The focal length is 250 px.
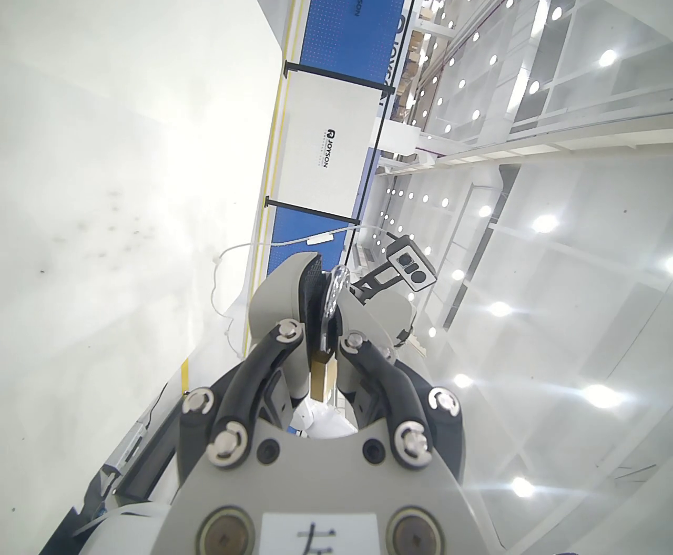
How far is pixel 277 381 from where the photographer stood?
8.5 cm

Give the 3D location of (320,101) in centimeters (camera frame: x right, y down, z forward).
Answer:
(-6.6, -181.7, 253.7)

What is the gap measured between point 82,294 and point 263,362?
0.737 feet

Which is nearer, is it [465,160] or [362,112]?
[362,112]

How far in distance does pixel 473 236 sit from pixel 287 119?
5796 millimetres

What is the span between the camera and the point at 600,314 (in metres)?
4.20

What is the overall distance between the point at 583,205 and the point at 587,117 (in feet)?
5.31

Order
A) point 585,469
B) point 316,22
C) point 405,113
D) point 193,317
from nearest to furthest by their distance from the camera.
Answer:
1. point 193,317
2. point 316,22
3. point 585,469
4. point 405,113

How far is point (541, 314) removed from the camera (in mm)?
5022

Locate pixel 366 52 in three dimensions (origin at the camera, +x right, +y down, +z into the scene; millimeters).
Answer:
(373, -2174, 2324)

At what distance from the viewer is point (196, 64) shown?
0.856 ft

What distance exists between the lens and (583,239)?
4.53 m

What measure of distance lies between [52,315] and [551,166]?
295.51 inches

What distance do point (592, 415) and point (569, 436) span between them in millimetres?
616

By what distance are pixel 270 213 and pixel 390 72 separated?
1927 mm

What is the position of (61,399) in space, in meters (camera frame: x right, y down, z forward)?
(-0.238, 0.108, 0.206)

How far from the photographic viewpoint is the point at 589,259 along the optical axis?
441.0 cm

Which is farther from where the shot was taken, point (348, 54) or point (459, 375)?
point (459, 375)

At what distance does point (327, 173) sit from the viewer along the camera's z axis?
2829 millimetres

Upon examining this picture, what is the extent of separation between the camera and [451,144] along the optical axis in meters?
6.74

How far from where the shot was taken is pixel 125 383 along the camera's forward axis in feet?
0.99

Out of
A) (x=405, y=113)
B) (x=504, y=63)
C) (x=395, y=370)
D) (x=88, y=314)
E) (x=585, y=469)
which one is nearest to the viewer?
(x=395, y=370)

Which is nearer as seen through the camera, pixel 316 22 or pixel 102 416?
pixel 102 416
